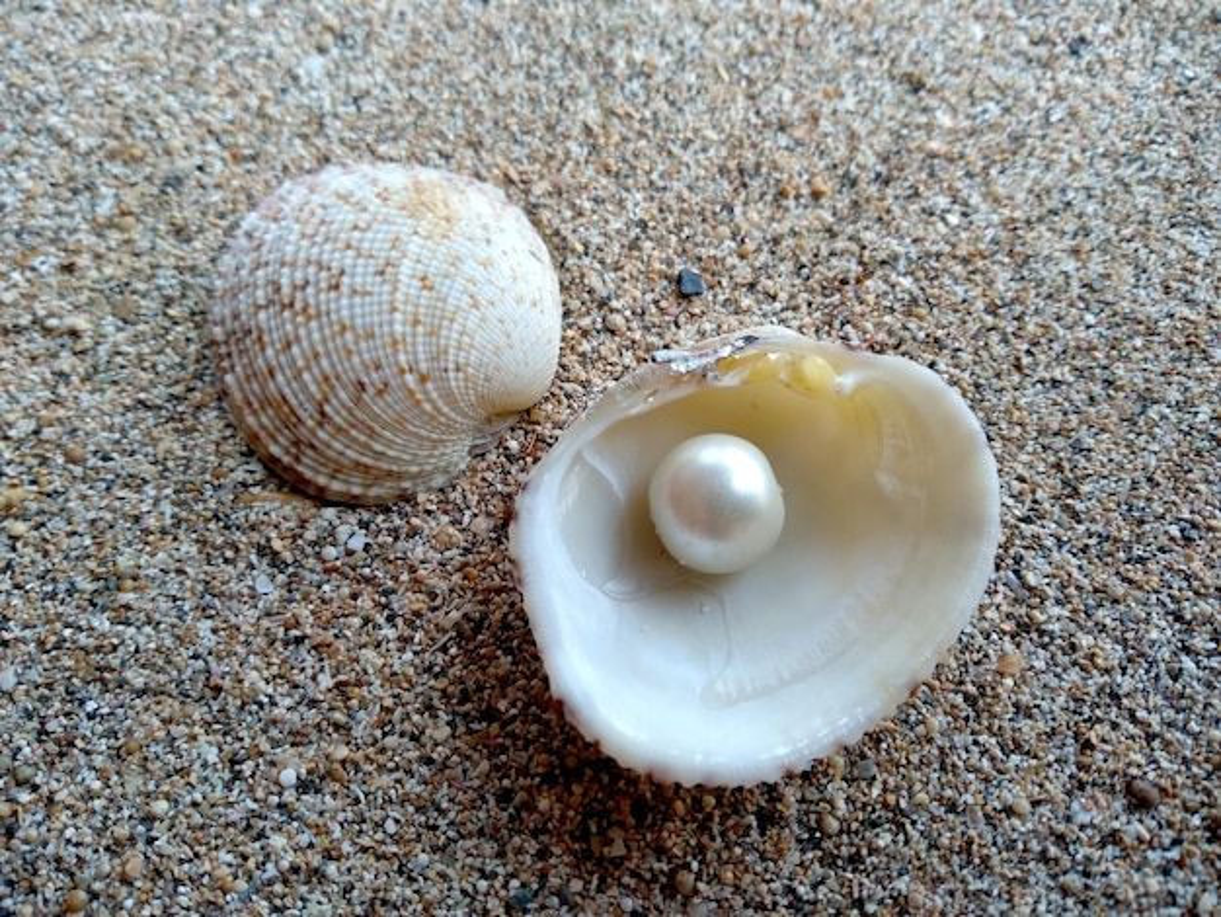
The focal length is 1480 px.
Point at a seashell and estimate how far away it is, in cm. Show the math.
Location: (753, 551)
Edge pixels: (551, 679), (972, 414)
Size in pixels = √((972 - 551)² + (679 - 414)²) = 497 px
Physical size ≈ 3.6 cm
Distance from the camera = focal length × physical size / size in pixels = 1480 × 3.6 / 497 = 10.7 cm
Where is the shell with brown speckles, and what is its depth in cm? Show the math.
Location: (381, 328)
Edge pixels: (233, 410), (541, 239)
Size in pixels = √((541 - 233)² + (410 - 239)²) = 352 px
Physical size ≈ 2.7 cm
Distance from the camera = focal length × physical size / size in pixels = 1480 × 2.7 / 352 = 11.4 cm
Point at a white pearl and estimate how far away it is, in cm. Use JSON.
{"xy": [716, 504], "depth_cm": 10.4}
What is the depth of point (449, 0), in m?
0.128
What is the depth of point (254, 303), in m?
0.114
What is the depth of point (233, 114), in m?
0.123
